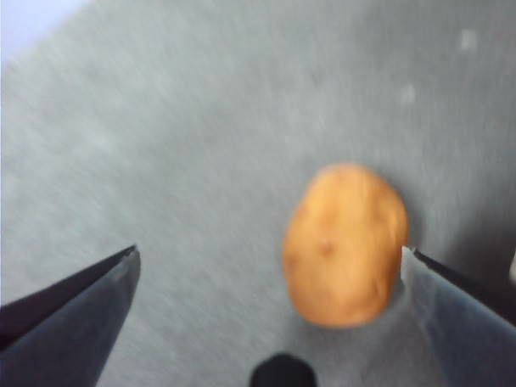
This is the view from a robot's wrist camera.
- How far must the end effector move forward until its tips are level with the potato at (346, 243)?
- About 4.3 centimetres, forward only.
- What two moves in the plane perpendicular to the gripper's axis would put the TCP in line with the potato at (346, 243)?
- Move 3.3 centimetres to the right and 2.0 centimetres down.
